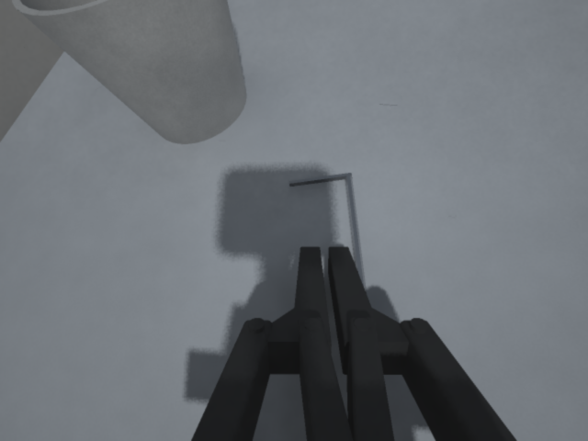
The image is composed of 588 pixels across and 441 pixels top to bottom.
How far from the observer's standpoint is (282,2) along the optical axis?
248 mm

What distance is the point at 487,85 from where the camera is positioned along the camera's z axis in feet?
0.557

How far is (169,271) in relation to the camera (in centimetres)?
15.6

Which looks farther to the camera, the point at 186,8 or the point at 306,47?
the point at 306,47

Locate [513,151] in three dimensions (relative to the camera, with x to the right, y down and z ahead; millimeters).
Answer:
(99, -31, 149)

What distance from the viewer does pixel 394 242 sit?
14.0 centimetres

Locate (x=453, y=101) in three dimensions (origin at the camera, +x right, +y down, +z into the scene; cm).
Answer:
(8.2, -6.1, 16.9)

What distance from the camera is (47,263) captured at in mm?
174

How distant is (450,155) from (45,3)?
0.654 ft

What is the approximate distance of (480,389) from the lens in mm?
109

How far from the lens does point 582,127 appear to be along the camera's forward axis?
0.483 ft

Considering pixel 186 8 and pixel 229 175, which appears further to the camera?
pixel 229 175

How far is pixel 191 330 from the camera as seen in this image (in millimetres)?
140

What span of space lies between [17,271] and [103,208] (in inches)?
2.11

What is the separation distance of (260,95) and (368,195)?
9.9 cm

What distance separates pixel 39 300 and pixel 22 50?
537 mm

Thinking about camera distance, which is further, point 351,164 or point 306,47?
point 306,47
